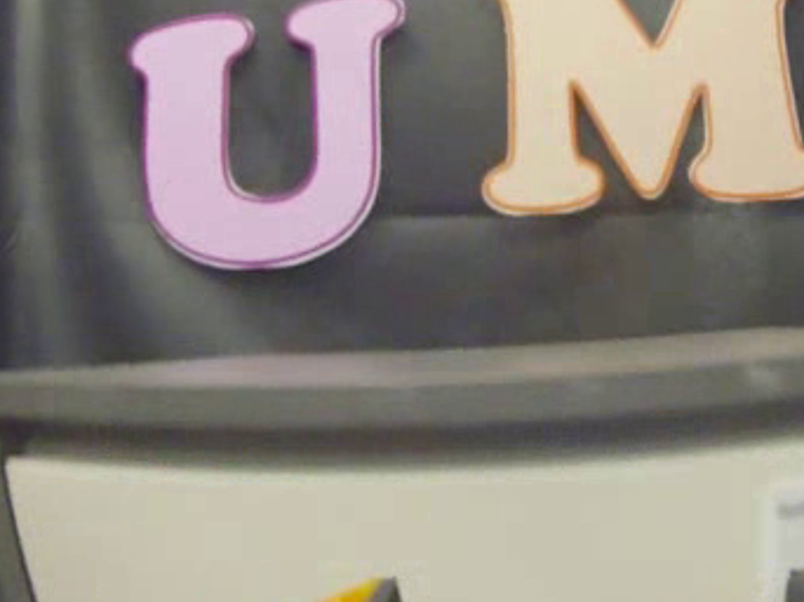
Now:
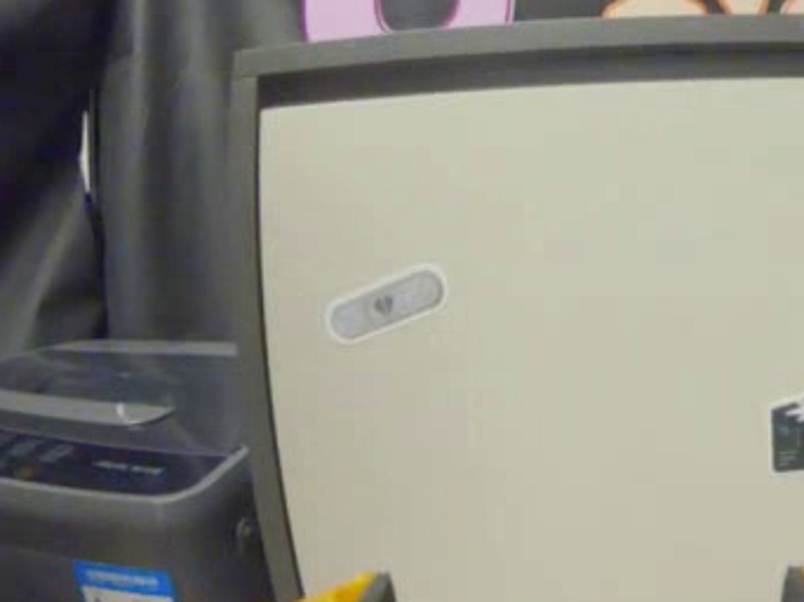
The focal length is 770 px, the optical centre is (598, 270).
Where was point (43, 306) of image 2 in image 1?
out of view
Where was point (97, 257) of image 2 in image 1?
out of view
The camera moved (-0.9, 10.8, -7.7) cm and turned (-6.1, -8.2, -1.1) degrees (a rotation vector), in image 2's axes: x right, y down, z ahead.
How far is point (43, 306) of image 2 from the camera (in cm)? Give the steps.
In image 1: out of view, so can't triangulate
Depth by eye ~ 60.9 cm
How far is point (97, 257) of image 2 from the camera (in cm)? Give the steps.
In image 1: out of view, so can't triangulate
Depth by eye ~ 64.8 cm
